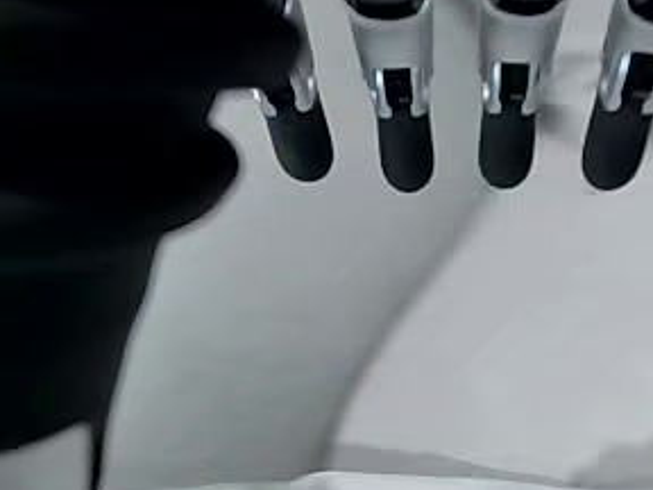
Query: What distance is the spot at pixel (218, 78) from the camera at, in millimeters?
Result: Estimated at 59 mm.
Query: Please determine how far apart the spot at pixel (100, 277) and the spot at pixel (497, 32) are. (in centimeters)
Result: Roughly 12.4 cm.
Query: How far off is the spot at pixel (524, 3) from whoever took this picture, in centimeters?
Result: Roughly 14.7 cm from the viewpoint.
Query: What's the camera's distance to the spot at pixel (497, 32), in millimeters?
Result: Depth: 159 mm.
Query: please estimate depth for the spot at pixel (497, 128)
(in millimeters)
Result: Approximately 187 mm.
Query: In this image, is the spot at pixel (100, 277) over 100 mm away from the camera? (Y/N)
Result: N
